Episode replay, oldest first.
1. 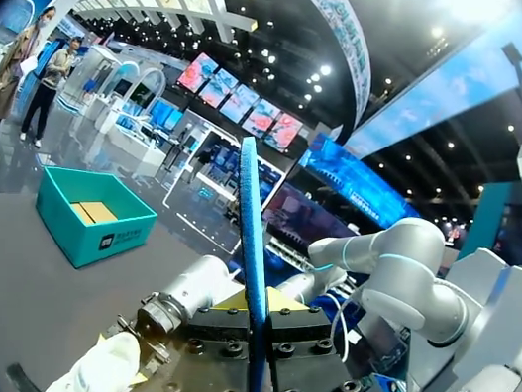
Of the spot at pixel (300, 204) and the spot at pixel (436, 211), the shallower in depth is the spot at pixel (300, 204).
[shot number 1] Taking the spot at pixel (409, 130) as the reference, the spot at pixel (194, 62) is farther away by 2.3 metres.
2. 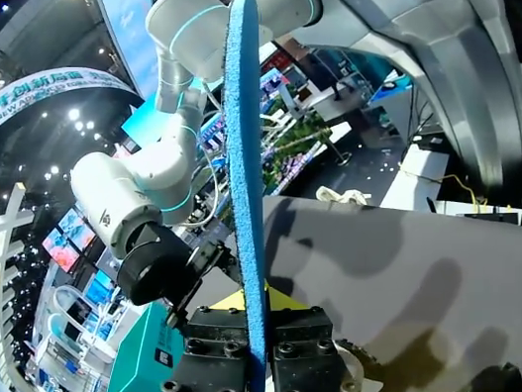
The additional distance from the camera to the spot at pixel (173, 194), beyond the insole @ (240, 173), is 0.3 metres.
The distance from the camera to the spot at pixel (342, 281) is 0.3 metres.
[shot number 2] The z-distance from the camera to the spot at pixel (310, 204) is 0.6 metres.
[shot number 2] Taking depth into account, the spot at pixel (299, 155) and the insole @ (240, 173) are 2.5 metres apart.
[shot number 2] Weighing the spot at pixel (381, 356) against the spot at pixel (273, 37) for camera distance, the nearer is the spot at pixel (381, 356).
